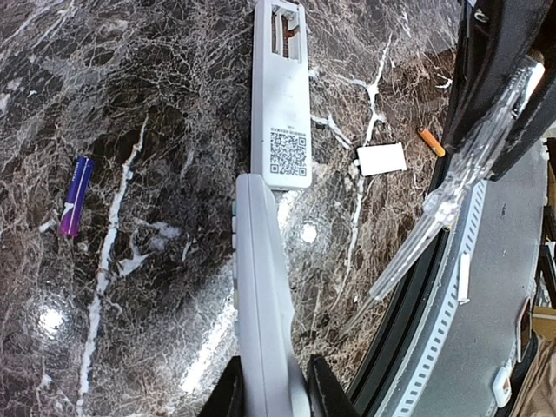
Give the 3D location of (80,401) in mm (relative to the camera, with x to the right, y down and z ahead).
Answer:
(-118, 119, 132)

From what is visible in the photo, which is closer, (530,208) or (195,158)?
(195,158)

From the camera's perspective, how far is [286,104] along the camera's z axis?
18.2 centimetres

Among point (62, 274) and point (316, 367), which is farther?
point (62, 274)

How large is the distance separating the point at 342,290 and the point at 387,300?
0.182 ft

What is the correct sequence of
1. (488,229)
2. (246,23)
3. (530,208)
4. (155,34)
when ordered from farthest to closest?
1. (530,208)
2. (488,229)
3. (246,23)
4. (155,34)

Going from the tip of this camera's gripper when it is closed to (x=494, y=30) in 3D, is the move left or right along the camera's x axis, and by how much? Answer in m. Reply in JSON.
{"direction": "right", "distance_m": 0.065}

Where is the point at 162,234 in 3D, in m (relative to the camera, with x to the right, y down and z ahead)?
(-0.062, 0.015, 0.165)

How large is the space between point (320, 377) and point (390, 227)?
7.86 inches

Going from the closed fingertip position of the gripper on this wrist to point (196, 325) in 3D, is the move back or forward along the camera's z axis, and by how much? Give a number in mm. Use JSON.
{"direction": "forward", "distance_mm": 78}

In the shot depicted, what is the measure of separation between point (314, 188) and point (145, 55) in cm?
14.9

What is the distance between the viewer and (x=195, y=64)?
0.584 feet

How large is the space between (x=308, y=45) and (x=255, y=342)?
22.6cm

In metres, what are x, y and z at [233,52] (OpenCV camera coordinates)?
(-0.026, -0.111, 0.190)

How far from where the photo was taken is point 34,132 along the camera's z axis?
132mm

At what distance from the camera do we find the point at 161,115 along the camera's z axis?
167 mm

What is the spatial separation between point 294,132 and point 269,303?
0.12 metres

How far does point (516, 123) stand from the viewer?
0.07m

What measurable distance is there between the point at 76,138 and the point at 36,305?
9.9cm

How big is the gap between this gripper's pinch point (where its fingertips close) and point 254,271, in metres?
0.04

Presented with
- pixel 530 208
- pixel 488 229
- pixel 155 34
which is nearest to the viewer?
pixel 155 34

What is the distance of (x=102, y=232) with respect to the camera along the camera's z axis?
149 millimetres

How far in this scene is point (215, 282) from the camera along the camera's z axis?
178 millimetres

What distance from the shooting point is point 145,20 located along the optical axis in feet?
0.53

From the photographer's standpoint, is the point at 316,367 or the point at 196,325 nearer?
the point at 316,367

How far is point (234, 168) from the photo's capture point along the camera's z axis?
18.7 centimetres

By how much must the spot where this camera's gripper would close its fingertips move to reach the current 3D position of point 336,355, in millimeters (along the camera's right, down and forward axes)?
(51, 63, 124)
